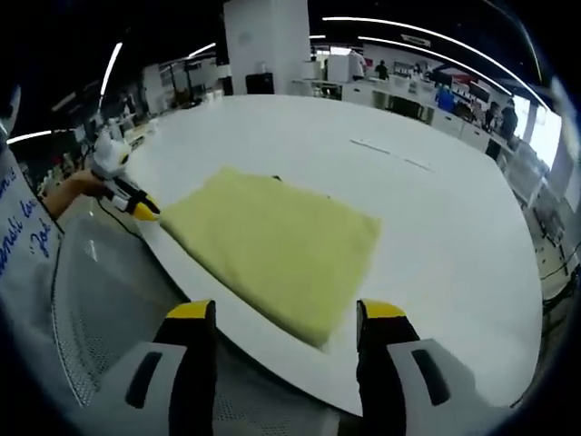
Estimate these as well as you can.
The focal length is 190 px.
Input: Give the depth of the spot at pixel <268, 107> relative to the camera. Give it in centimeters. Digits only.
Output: 89.4
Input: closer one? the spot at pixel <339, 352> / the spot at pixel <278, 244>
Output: spot at pixel <339, 352>
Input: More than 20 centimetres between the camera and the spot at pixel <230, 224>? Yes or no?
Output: yes
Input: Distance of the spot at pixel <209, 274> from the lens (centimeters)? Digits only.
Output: 25.0
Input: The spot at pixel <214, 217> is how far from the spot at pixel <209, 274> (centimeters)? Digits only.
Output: 10.9
